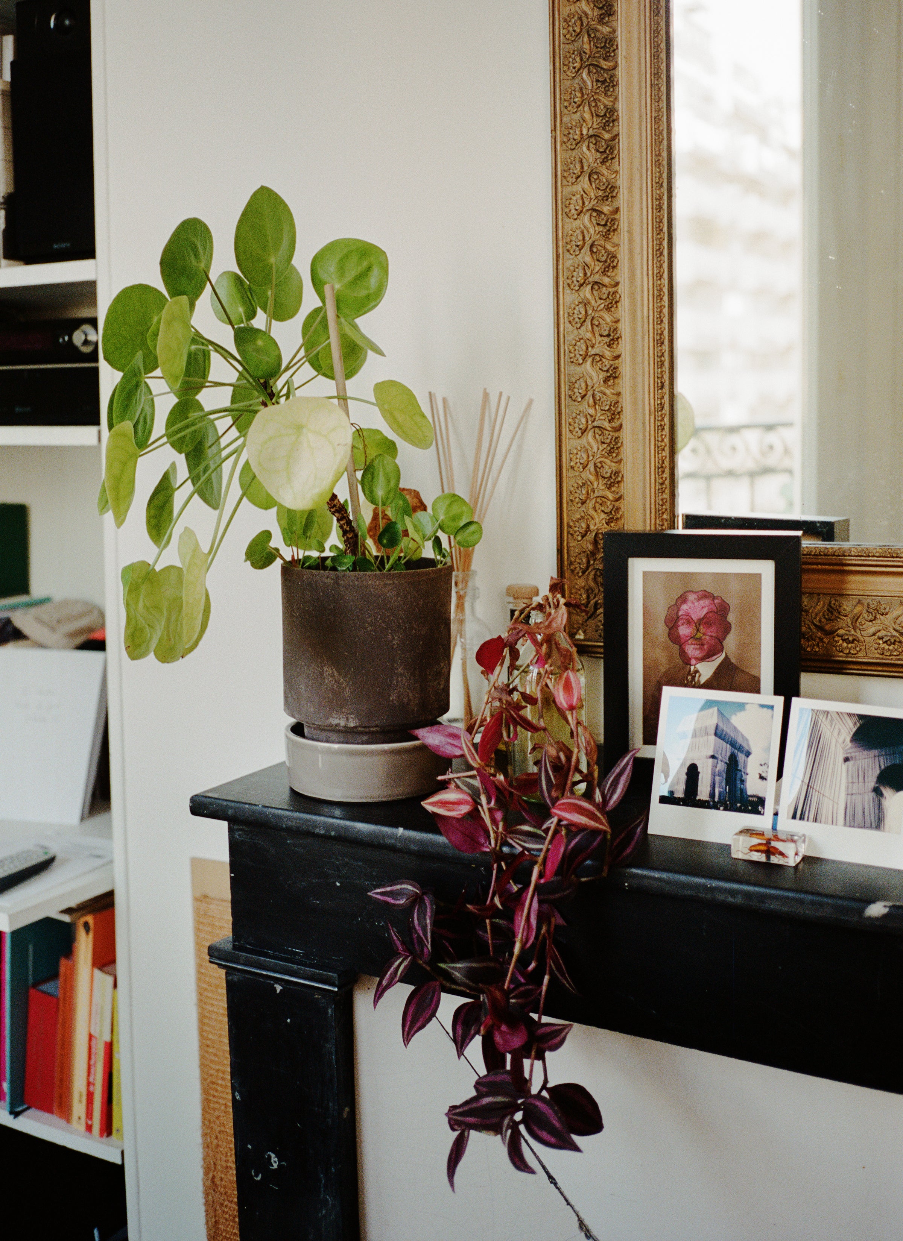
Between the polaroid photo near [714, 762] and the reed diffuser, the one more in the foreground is the polaroid photo.
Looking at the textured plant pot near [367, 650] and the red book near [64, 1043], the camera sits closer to the textured plant pot.
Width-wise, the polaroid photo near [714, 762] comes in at 0.087 meters.
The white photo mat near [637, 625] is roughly 0.141 meters across.
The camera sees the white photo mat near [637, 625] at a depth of 1.157 meters.
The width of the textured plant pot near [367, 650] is 0.134 meters.
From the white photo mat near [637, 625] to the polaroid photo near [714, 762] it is 0.140 meters.
